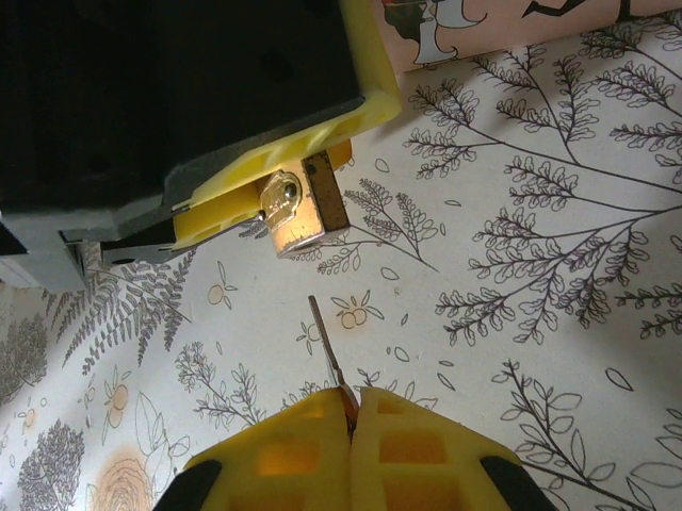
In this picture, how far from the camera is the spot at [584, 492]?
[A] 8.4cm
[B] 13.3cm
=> [A]
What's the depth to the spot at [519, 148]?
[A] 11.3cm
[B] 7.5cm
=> [A]
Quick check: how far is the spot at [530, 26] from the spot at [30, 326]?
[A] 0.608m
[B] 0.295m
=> [B]
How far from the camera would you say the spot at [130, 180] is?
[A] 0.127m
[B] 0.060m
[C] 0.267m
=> [B]
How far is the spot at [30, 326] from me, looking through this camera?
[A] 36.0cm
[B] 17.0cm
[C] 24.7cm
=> [C]
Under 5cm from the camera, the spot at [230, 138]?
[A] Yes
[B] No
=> [B]
